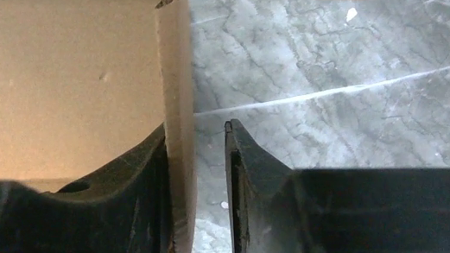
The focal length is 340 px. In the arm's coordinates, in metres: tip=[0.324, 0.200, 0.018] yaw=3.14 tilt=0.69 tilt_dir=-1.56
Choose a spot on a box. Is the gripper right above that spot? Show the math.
Box: at (63, 47)
Spot straight below the gripper: (210, 115)
Error right in the picture: about -0.062 m
Error up in the picture: about 0.032 m
Picture right, in the arm's axes = (cos(yaw), sin(yaw)) = (cos(3.14), sin(3.14)) = (-1.000, 0.002)
Picture up, in the arm's axes = (-sin(yaw), cos(yaw)) = (-0.002, -1.000)
Move = error right * picture right + error up * picture up = -0.062 * (-1.000, 0.002) + 0.032 * (-0.002, -1.000) = (0.062, -0.032) m
Target = tip + move = (0.324, 0.200) + (0.062, -0.032) = (0.386, 0.168) m
Distance to move = sqrt(0.062^2 + (-0.032)^2) = 0.070 m
Lined up (within 0.02 m)? 0.070 >= 0.02, so no
